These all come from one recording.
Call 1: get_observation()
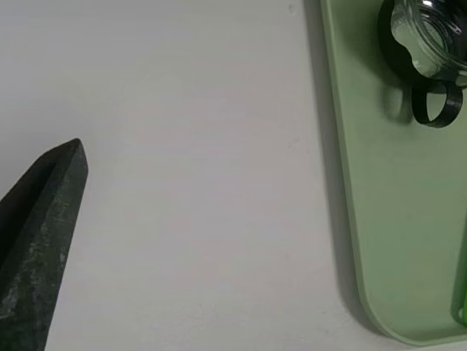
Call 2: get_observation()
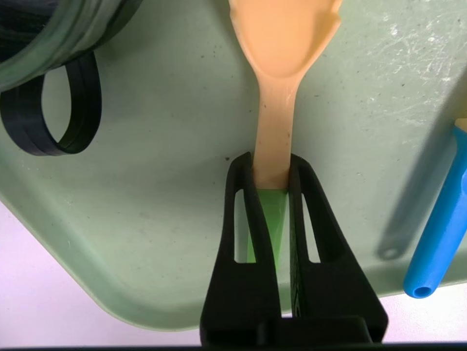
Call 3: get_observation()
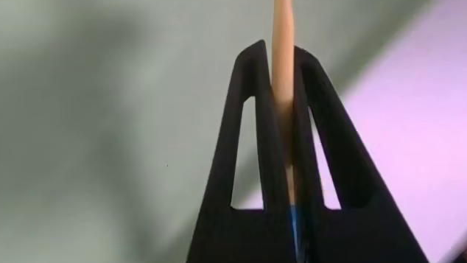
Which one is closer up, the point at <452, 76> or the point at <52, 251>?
point at <52, 251>

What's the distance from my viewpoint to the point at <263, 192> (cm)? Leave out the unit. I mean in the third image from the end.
29.6

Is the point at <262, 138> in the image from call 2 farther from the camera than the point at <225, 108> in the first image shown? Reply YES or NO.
NO.

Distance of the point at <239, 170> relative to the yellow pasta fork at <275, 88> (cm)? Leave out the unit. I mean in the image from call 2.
3.1

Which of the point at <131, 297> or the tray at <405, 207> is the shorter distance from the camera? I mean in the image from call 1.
point at <131, 297>

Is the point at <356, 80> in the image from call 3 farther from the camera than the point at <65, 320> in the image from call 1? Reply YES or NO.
NO.

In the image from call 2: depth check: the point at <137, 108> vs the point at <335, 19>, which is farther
point at <137, 108>

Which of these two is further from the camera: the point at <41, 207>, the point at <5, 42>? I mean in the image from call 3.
point at <41, 207>

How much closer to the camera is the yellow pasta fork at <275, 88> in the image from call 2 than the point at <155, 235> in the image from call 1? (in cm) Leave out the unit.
18.2

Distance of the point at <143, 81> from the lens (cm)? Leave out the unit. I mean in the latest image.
16.9

